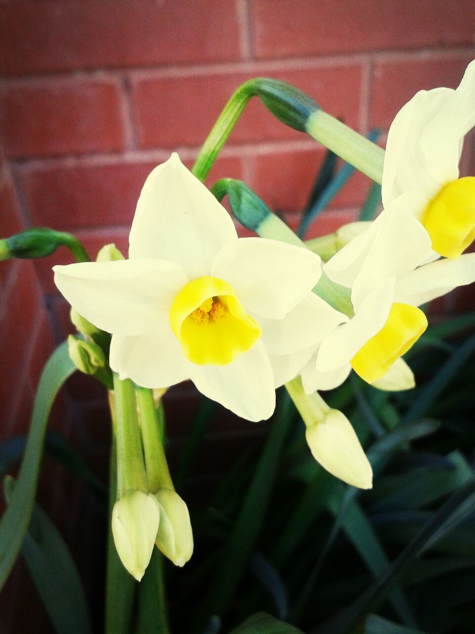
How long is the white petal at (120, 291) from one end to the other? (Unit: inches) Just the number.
0.7
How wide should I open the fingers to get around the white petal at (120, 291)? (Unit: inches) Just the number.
0.4
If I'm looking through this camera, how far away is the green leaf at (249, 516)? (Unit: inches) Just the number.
7.3
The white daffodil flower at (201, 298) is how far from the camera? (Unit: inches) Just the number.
4.1
